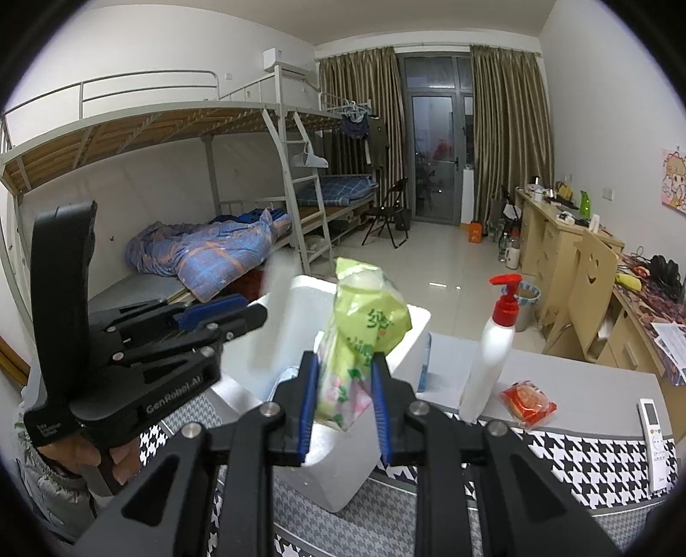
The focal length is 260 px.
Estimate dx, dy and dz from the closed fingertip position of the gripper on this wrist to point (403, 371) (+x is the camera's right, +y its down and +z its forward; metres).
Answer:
(0.047, 0.028, 0.071)

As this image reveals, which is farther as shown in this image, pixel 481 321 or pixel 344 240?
pixel 344 240

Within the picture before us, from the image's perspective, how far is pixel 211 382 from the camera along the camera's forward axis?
11.6cm

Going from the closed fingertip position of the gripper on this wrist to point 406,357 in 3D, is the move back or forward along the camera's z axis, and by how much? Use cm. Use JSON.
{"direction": "forward", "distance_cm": 6.9}

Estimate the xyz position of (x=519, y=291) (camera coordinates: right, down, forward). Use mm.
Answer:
(1113, 1, 1398)

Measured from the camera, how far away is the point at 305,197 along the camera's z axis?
3032mm

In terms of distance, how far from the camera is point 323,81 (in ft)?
10.110

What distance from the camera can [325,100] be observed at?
10.270 ft

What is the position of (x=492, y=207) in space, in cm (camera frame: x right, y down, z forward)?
(179.6, -102.3, 269.4)

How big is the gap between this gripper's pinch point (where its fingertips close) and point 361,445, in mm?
89

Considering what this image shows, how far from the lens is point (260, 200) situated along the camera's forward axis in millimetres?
2075

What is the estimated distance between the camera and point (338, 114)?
227.7 centimetres

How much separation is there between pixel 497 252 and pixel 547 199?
906mm

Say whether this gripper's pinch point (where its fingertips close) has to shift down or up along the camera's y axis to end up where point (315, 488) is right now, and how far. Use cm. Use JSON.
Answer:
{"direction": "down", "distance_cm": 10.4}

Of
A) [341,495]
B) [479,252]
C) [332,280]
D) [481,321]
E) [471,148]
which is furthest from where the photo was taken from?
[471,148]

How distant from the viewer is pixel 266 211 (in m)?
1.594

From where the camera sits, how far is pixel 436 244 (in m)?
2.878

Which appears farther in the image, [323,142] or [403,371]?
[323,142]

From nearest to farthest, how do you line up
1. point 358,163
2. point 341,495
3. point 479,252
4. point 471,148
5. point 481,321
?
point 341,495 < point 481,321 < point 479,252 < point 471,148 < point 358,163

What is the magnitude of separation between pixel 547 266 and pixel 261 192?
292.4 centimetres

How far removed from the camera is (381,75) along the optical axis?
2.702m

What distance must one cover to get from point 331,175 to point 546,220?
3.164 metres

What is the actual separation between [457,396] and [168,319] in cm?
35.6

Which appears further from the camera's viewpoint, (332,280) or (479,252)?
(479,252)

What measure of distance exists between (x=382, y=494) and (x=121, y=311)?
0.989 feet

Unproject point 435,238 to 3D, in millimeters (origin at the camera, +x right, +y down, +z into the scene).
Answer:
(1136, -664, 3063)

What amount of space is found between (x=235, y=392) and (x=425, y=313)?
0.581ft
